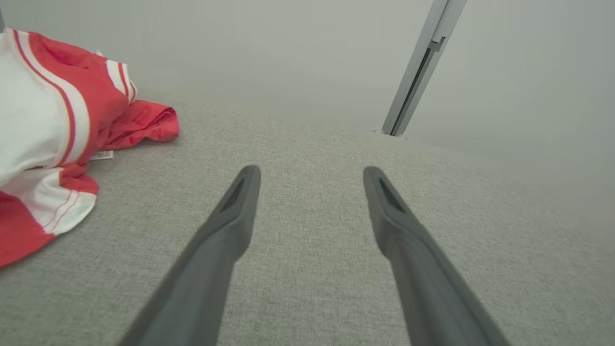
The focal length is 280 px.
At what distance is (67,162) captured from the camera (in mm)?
207

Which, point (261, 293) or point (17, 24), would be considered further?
point (17, 24)

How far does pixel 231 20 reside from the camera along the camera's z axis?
608 mm

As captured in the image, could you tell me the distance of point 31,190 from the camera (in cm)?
18.8

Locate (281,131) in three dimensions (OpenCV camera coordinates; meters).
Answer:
(-0.034, -0.055, 0.361)

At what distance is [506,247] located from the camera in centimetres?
25.4

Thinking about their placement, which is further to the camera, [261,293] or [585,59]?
[585,59]

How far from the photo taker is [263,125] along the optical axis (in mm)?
365

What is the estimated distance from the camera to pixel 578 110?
0.671 meters

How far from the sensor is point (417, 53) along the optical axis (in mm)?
626

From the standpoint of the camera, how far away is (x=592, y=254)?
0.274 metres

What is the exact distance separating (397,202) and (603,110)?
98.1 centimetres

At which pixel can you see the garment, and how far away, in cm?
[17, 129], 18.1 cm

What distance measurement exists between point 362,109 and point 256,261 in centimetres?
59.7

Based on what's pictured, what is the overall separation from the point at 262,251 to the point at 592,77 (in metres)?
0.910

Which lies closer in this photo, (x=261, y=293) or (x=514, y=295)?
(x=261, y=293)

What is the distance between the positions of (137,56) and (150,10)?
0.122 m

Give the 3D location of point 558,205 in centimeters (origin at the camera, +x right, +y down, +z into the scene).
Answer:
(33.1, 4.5, 34.2)
